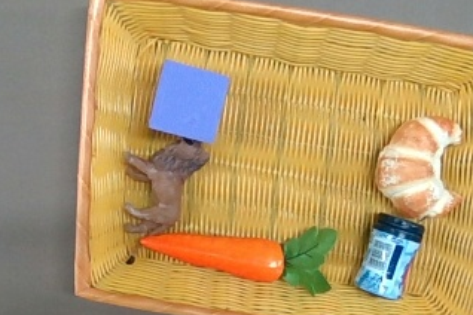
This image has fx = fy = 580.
(1) Would tapping the croissant from the right move it closer to the middle of the image?
Solution: Yes
(2) Ranked by vertical place in the image, with rank 1 nearest the top edge, which of the purple cube located at (189, 101) or the carrot has the lower-numbered rank?
Solution: The purple cube
(3) To guide a person at the camera from the purple cube located at (189, 101) to the croissant, do I say go right or left?
Solution: Right
(4) If y counts upward from the bottom of the image, does max(y of the croissant, y of the purple cube located at (189, 101)) equal the y of the croissant?
Solution: No
